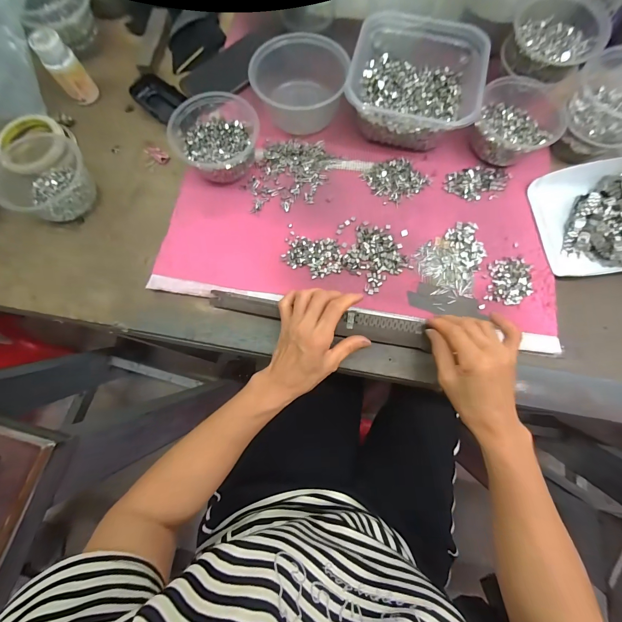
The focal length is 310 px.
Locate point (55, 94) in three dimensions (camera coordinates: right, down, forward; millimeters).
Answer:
(-386, -328, 464)

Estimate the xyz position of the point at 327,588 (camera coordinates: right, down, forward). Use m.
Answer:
(0.014, 0.223, 0.246)

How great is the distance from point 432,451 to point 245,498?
0.311 m

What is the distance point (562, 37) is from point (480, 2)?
0.125 m

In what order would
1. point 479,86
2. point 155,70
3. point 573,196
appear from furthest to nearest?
point 155,70, point 573,196, point 479,86

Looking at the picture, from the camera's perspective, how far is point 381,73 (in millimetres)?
457

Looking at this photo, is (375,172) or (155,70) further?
(155,70)

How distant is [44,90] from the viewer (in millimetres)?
457

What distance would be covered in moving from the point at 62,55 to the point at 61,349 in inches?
35.01

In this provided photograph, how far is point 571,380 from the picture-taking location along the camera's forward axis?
1.233 feet

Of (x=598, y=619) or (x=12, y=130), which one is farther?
(x=12, y=130)

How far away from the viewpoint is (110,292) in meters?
0.408

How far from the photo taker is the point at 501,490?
303 mm

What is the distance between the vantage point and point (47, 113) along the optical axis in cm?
46.3

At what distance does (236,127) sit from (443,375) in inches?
16.79

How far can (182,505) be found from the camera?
12.60 inches

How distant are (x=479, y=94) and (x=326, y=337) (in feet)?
1.192

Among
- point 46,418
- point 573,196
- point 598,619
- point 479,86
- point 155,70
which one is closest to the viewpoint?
point 598,619

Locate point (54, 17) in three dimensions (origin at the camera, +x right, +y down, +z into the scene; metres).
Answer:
(-0.411, -0.469, 0.489)

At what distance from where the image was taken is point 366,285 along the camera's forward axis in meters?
0.400

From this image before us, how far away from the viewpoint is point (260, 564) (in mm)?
238

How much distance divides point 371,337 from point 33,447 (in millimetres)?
451

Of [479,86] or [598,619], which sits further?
[479,86]
